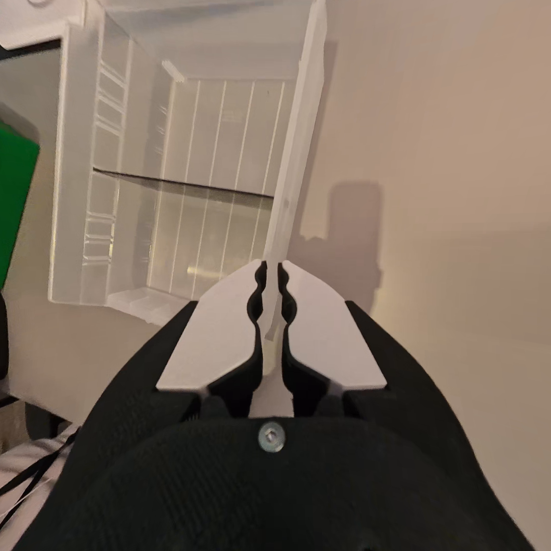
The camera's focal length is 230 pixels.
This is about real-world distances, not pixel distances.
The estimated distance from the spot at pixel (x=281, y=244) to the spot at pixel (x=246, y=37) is 191 millimeters.
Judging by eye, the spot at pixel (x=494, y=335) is 206 millimeters from the camera.
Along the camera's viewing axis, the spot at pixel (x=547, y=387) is 198 millimeters out.
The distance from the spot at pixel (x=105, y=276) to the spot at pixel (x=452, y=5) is 420 millimeters.
